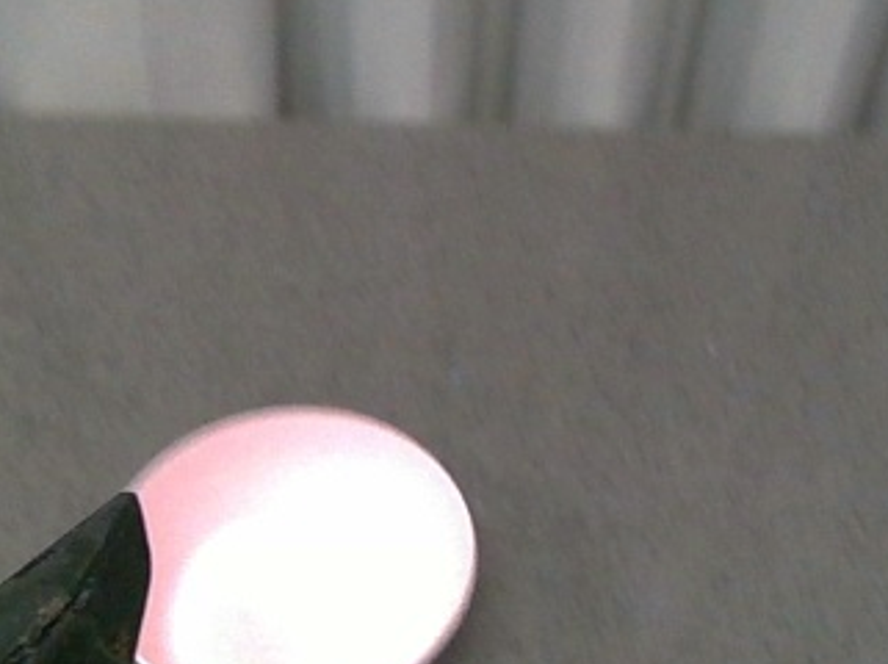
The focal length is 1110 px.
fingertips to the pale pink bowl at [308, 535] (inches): 13.6
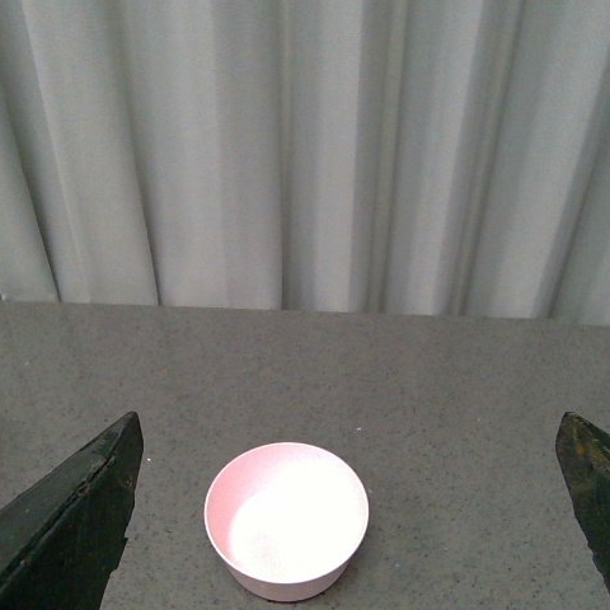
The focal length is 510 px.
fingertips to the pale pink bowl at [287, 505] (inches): 14.4
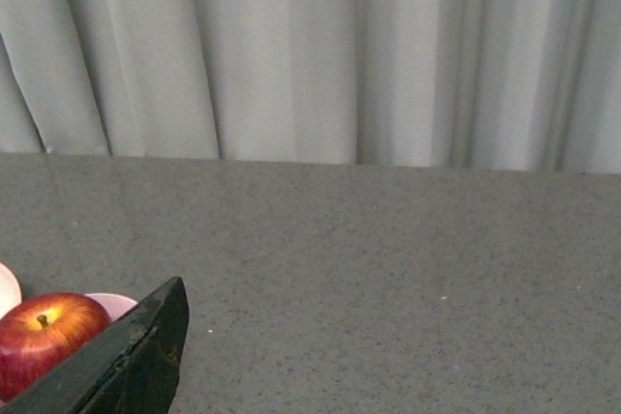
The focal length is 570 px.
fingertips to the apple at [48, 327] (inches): 13.8
